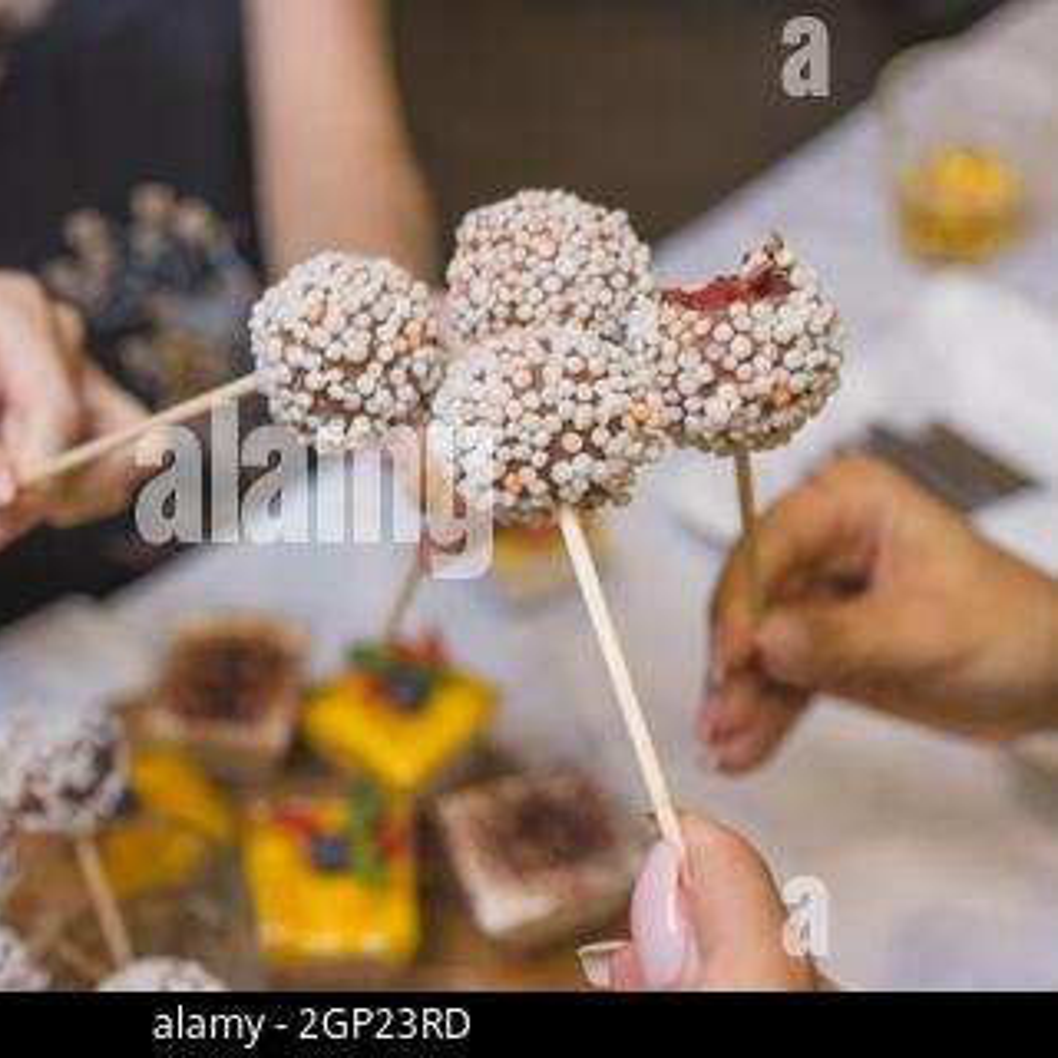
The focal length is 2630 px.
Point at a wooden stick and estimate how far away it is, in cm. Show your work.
Position in the image: (619, 679)
Edge pixels: (563, 510), (682, 851)
Span in the image = sqrt((682 - 563)^2 + (851 - 510)^2) = 361 px
Physical span: about 6.0 cm
Depth = focal length * physical span / span in the image = 2630 * 6.0 / 361 = 43.7 cm
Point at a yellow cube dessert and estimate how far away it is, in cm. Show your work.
Position in the image: (398, 715)
Edge pixels: (305, 732), (494, 695)
Span in the image = sqrt((494 - 305)^2 + (732 - 695)^2) = 193 px
Physical span: about 5.0 cm
Depth = focal length * physical span / span in the image = 2630 * 5.0 / 193 = 68.1 cm
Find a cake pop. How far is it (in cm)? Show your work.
Position in the image: (745, 368)
Edge pixels: (752, 610), (775, 233)
Span in the image = sqrt((775 - 752)^2 + (610 - 233)^2) = 378 px
Physical span: about 6.4 cm
Depth = focal length * physical span / span in the image = 2630 * 6.4 / 378 = 44.5 cm
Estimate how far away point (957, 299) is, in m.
0.776
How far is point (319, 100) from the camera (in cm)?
68.9
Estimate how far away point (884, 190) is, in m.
0.825
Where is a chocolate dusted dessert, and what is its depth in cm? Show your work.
Position in the image: (537, 854)
Edge pixels: (438, 824), (629, 881)
Span in the image = sqrt((629 - 438)^2 + (881 - 824)^2) = 199 px
Physical span: about 4.9 cm
Depth = focal length * physical span / span in the image = 2630 * 4.9 / 199 = 64.8 cm
